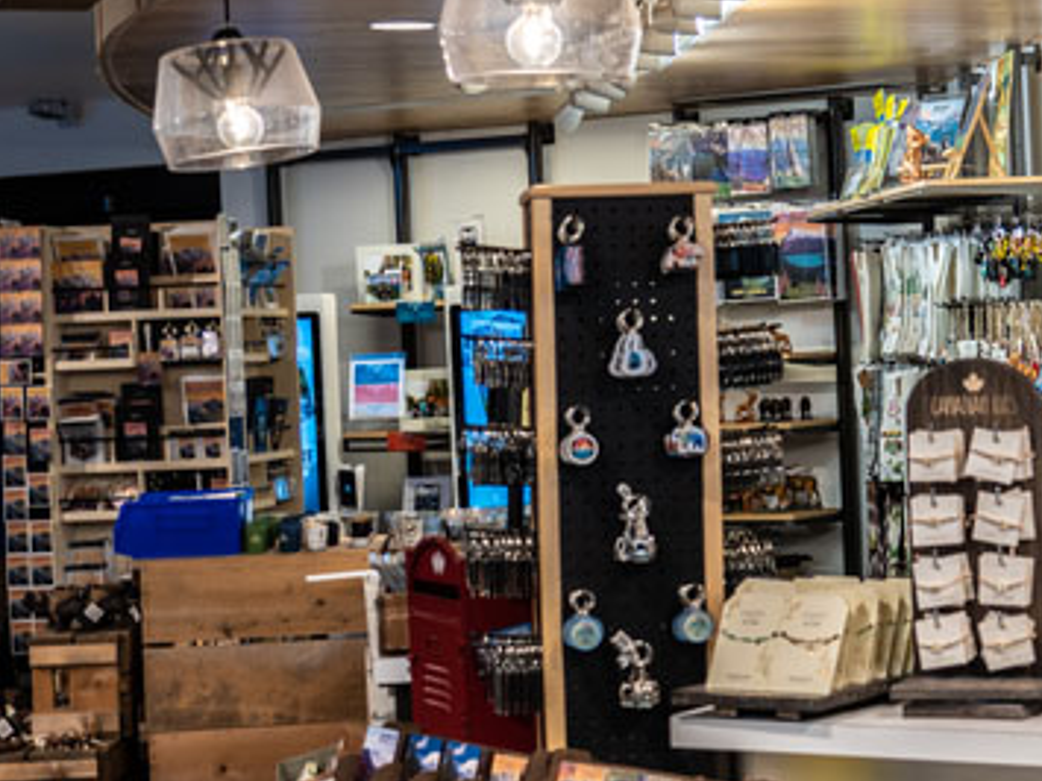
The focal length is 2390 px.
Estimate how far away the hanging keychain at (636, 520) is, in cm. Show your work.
Edges: (627, 483), (624, 564)
True span ≈ 15.1 cm
Span in pixels = sqrt((627 - 624)^2 + (564 - 483)^2) = 81 px
Distance from the camera = focal length * true span / span in pixels = 2390 * 15.1 / 81 = 445.5 cm
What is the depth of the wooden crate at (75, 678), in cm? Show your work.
Edges: (81, 633), (81, 737)
True span ≈ 26.3 cm
Span in pixels = 737 - 633 = 104 px
Distance from the camera = focal length * true span / span in pixels = 2390 * 26.3 / 104 = 604.4 cm
